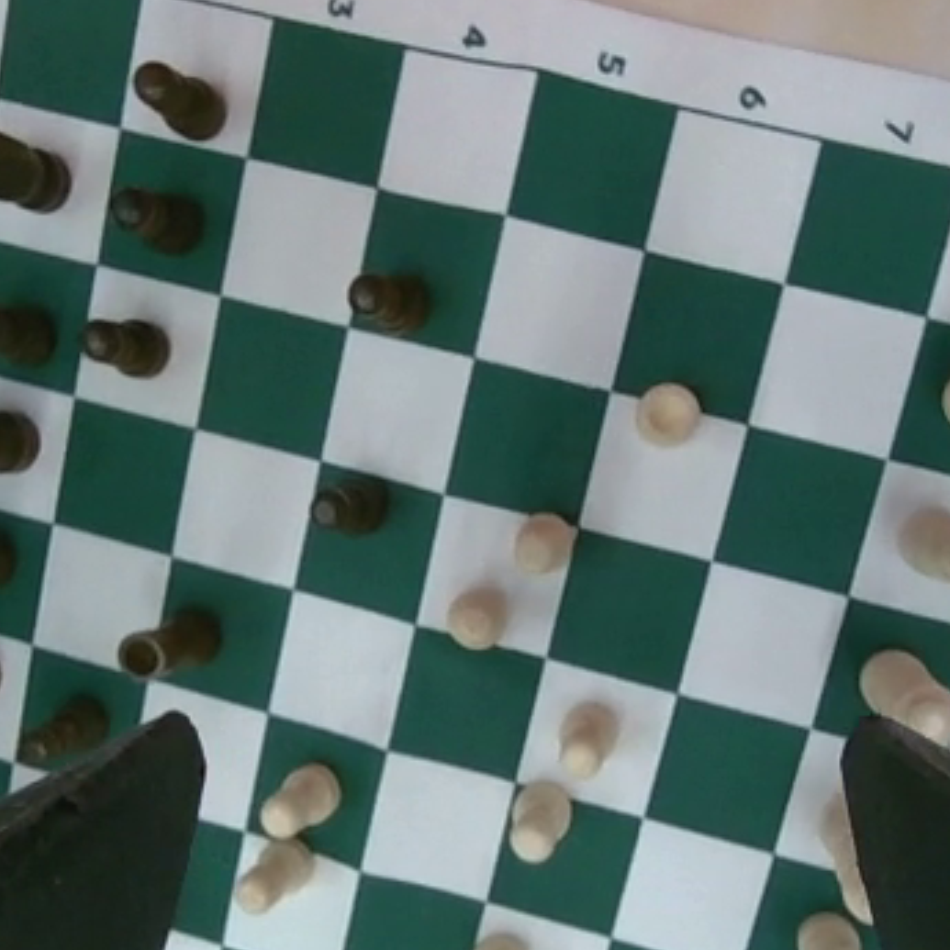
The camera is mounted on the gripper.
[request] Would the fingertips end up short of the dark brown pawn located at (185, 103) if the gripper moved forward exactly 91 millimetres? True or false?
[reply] true
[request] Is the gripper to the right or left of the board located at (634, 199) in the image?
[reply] left
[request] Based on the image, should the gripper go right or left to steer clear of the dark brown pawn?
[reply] right
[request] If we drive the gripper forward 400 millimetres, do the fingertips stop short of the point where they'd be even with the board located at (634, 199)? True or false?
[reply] false
